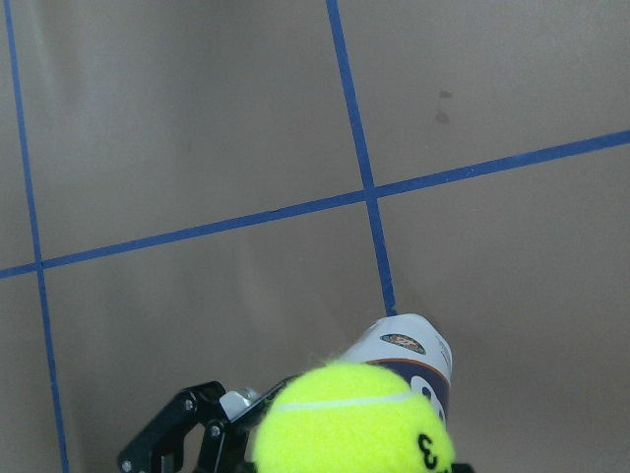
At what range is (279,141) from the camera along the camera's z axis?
436 millimetres

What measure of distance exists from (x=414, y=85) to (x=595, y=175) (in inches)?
6.35

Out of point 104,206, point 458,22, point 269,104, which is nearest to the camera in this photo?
point 458,22

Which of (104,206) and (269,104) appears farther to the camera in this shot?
(104,206)

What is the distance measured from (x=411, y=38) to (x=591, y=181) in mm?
189

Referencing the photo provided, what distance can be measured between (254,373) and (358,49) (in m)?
0.321

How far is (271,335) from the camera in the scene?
1.434ft

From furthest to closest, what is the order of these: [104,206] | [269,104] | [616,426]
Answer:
[104,206]
[269,104]
[616,426]

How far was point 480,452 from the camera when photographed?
0.375 meters

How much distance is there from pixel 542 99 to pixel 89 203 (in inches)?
18.36

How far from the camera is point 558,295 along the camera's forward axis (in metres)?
0.358

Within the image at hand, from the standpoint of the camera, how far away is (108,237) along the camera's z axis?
0.501 m

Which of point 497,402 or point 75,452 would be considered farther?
point 75,452

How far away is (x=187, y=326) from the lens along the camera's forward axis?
18.41 inches

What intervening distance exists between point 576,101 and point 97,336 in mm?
519

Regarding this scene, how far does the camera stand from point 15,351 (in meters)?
0.543

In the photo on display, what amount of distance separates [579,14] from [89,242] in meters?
0.520

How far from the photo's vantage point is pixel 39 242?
53.3 cm

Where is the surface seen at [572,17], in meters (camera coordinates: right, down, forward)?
(0.203, -0.172, 0.357)

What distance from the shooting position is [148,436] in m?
0.229

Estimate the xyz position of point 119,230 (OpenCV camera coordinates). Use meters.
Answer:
(-0.214, -0.005, 0.496)

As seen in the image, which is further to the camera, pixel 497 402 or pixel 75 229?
pixel 75 229

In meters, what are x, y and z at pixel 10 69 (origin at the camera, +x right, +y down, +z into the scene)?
(-0.371, -0.201, 0.550)
